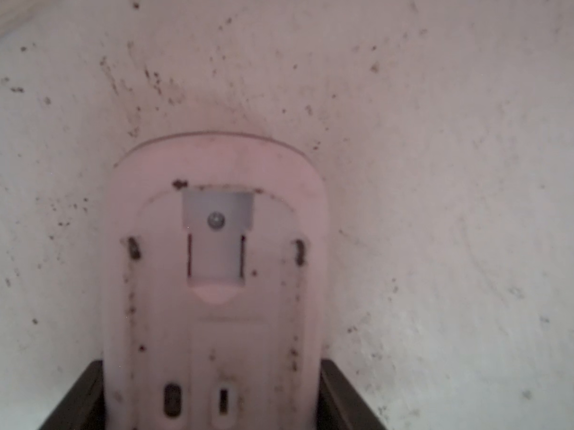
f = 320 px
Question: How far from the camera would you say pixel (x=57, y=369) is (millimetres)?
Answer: 89

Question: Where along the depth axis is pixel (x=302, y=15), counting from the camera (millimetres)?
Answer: 85

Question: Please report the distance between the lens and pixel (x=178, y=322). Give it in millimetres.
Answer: 69

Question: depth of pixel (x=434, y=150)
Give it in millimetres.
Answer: 98

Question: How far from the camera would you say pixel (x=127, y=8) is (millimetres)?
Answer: 76

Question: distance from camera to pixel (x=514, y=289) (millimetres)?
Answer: 110

